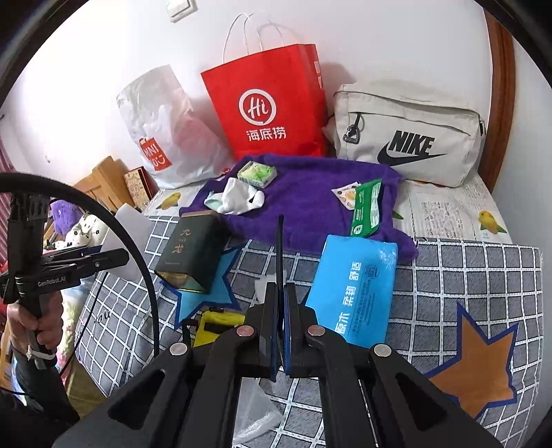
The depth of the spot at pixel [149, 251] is 395 mm.
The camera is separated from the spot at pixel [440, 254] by 241 mm.
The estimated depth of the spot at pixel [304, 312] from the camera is 93 mm.
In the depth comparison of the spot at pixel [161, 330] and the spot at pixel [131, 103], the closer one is the spot at pixel [161, 330].
